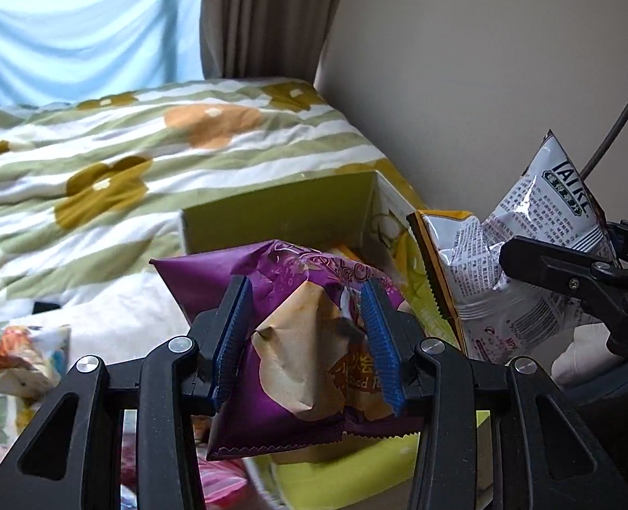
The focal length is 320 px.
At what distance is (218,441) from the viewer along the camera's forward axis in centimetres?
9.2

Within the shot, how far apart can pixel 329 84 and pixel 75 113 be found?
1.158 m

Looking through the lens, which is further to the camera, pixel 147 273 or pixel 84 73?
pixel 84 73

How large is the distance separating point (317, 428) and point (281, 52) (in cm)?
161.2

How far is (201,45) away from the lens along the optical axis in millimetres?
1153

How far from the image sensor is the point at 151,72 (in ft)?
4.017

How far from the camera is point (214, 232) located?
36.1 centimetres

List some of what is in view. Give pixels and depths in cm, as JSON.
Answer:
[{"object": "silver bag", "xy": [533, 229], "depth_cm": 13.7}, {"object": "floral quilt", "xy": [73, 177], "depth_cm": 70.8}, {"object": "open green cardboard box", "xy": [277, 219], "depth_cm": 40.3}, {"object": "purple snack bag", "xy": [287, 355], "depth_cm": 10.2}]

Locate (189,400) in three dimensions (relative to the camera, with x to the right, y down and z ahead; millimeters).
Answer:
(-30, 37, 69)

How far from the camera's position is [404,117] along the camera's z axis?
3.468 ft

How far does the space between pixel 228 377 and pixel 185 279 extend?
0.067 m

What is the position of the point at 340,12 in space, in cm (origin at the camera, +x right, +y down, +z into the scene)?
(13.0, -108.9, 115.2)

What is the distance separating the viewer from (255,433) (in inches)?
3.65

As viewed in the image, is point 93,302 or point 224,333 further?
point 93,302

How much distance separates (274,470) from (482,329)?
273 millimetres

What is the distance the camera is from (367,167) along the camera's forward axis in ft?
3.261

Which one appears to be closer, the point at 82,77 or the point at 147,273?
the point at 147,273

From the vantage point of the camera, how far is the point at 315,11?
118.0 centimetres
